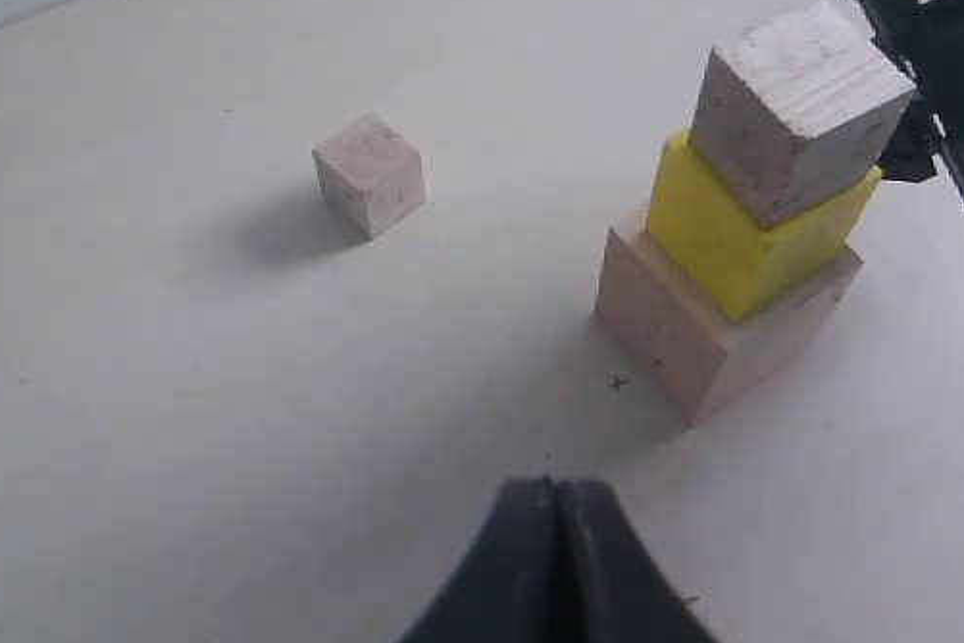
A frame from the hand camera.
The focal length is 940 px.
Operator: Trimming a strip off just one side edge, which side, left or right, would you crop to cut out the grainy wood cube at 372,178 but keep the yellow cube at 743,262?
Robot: left
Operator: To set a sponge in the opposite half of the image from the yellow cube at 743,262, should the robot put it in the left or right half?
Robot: left
